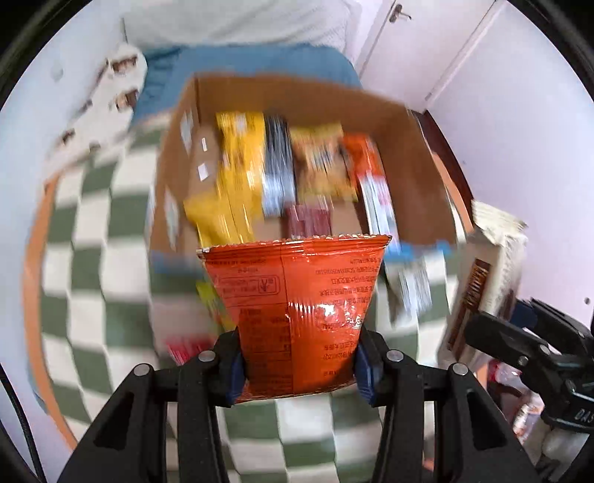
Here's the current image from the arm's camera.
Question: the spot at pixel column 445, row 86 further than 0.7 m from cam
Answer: yes

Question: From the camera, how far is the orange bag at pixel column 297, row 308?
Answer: approx. 0.081 m

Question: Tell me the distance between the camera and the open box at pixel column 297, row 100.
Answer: approx. 0.277 m

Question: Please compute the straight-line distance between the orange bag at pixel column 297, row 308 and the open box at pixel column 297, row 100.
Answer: approx. 0.306 m

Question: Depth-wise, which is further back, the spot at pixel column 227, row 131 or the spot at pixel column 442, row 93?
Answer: the spot at pixel column 442, row 93

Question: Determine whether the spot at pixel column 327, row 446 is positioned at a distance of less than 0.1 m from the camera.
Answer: no

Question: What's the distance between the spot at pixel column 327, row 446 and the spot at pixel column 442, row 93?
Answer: approx. 2.504 m

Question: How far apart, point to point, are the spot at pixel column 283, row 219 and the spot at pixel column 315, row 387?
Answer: approx. 0.232 m

